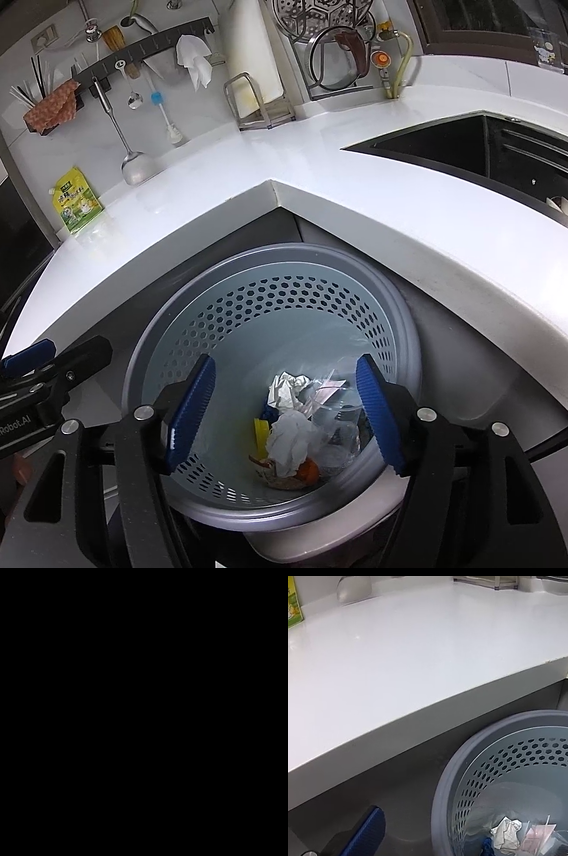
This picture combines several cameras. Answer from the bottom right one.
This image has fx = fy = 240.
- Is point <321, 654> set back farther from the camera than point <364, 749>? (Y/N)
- Y
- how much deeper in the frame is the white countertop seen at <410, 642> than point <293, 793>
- The depth gap between point <293, 793> and the farther white countertop seen at <410, 642> is 133 millimeters.
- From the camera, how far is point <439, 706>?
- Measured from the camera, point <439, 706> is 199 millimeters away.
